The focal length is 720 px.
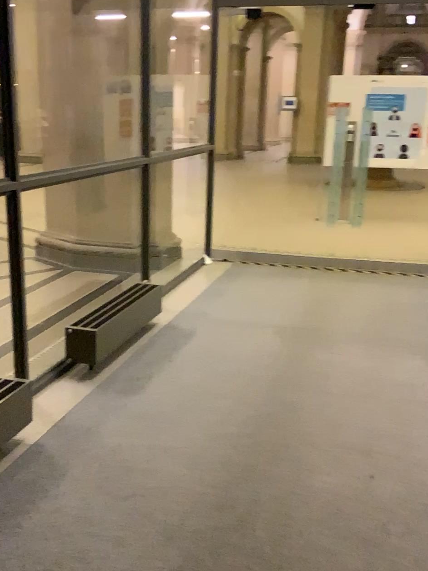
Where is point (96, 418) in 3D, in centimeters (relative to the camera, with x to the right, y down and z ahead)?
(-59, 67, 360)

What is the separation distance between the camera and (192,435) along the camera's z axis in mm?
3456

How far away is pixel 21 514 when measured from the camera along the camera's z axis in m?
2.73

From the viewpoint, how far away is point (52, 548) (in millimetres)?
2530

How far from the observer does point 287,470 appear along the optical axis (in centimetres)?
315

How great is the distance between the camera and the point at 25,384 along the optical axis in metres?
3.38

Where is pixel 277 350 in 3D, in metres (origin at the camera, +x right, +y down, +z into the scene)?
(0.41, 0.42, 4.65)

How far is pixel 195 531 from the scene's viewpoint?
267 cm

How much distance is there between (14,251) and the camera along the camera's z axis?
11.8 feet

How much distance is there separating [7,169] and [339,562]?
228 centimetres

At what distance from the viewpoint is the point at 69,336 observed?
165 inches

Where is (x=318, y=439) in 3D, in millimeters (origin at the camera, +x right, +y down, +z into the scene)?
(497, 734, 3454)

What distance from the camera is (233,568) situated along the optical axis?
245 centimetres
